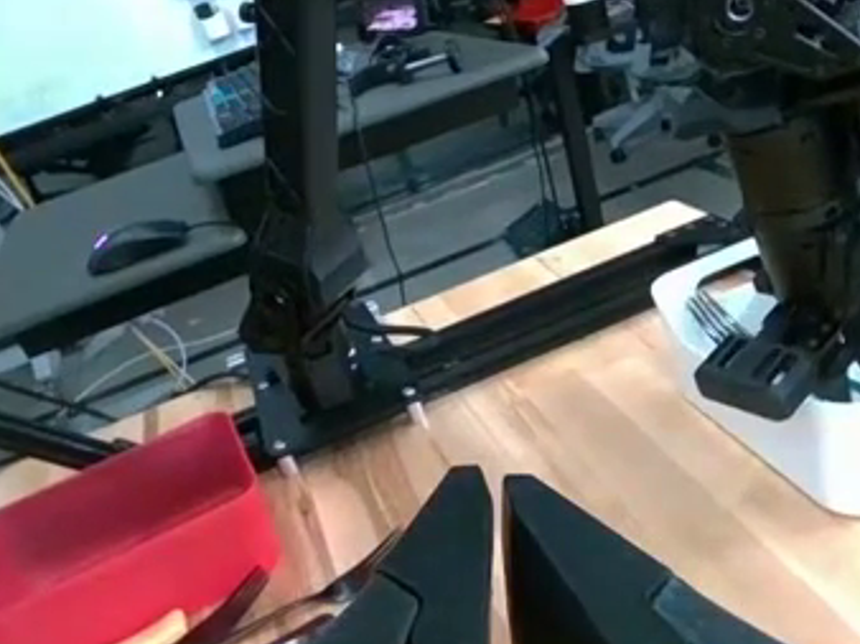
**Suppose the arm on whichever side of the frame is closer handles the red tray @ (181, 548). Is that the right-side arm?**
no

**If you guide a person sharing the camera's view toward the red tray @ (181, 548) by clock directions, with 12 straight ahead, is it closer to 9 o'clock or 3 o'clock?**
9 o'clock

